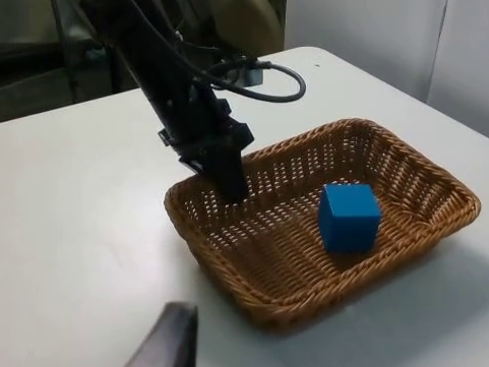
Question: How about the blue cube, does it exceed 1.3 inches across? True or false?
Answer: true

